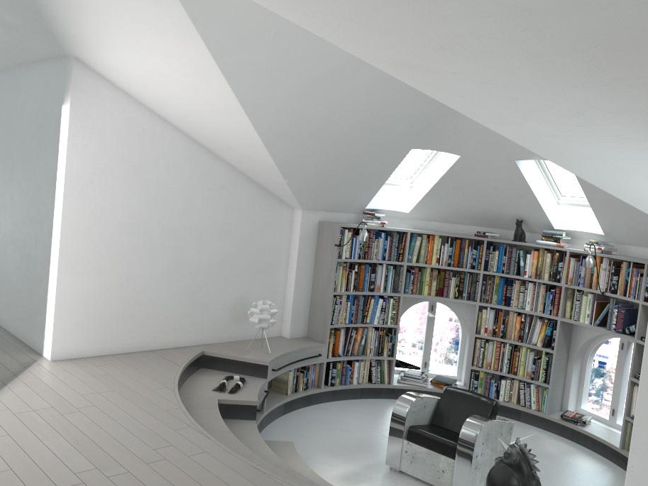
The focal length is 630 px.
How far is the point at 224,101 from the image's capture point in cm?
484

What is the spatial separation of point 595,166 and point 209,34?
2443mm

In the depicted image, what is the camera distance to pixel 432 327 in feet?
32.7

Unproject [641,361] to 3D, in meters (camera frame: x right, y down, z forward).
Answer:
(3.12, 1.17, 6.21)

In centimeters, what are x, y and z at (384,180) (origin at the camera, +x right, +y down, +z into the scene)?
(66, -69, 690)

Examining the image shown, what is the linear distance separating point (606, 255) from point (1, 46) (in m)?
6.29

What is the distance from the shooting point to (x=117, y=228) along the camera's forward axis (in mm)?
5718

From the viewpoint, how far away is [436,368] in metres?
24.5

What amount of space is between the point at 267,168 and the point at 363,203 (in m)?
1.64

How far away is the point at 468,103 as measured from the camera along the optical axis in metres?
3.39

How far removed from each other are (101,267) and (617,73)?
4516 millimetres

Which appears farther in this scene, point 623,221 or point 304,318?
point 304,318

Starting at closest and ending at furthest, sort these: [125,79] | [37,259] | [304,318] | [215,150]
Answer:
[125,79], [37,259], [215,150], [304,318]

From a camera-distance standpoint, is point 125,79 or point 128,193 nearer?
point 125,79

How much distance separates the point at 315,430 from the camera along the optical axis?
6366 millimetres

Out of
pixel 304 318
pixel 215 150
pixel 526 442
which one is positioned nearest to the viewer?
pixel 215 150

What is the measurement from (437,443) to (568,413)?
2446 millimetres

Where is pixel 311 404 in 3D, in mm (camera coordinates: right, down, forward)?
(-143, 1804, 7069)

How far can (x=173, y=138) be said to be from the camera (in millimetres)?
5981

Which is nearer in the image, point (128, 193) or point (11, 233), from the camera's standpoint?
point (128, 193)

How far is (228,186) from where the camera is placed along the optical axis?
21.3ft

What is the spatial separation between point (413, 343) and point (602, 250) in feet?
58.2

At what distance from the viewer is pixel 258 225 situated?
269 inches
